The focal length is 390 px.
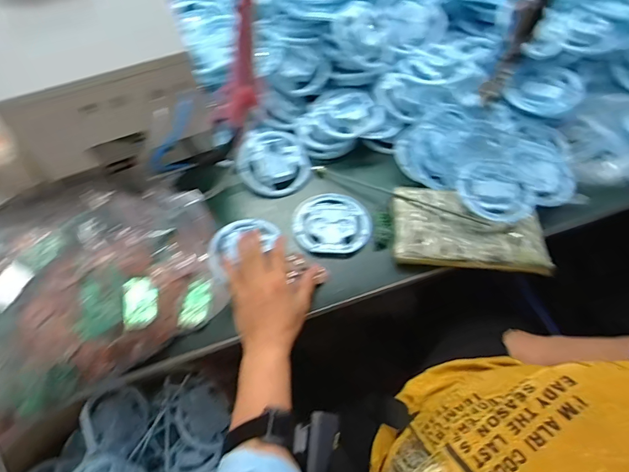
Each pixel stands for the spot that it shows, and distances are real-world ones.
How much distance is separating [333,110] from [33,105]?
390 millimetres

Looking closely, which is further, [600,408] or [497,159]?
[497,159]

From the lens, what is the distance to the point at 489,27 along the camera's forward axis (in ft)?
2.162

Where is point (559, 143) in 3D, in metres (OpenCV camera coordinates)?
(0.410, -0.155, 0.650)

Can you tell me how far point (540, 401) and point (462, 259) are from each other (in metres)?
0.288

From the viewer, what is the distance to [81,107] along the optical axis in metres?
0.433

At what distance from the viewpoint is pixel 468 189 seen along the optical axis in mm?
575

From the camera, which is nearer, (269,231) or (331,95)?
(269,231)

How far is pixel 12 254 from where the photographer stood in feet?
1.399

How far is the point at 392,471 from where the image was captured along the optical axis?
386 millimetres

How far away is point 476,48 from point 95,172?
2.041ft

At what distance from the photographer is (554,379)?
0.874 feet

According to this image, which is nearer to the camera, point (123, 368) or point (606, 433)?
point (606, 433)

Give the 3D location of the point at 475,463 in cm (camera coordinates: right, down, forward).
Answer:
(10.5, 14.9, 25.5)

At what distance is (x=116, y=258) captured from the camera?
0.469 m

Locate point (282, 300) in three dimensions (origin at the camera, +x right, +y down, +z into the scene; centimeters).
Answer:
(-3.8, 7.7, 46.6)

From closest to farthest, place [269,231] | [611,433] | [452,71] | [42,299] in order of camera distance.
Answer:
[611,433] → [42,299] → [269,231] → [452,71]

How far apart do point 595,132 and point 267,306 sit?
25.15 inches

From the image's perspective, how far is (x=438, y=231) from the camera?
551 mm

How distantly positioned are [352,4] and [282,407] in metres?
0.579

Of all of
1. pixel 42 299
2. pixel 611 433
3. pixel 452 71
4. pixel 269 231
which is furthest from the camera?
pixel 452 71

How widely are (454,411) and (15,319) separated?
0.461 m

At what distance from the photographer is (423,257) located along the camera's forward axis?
1.744 feet
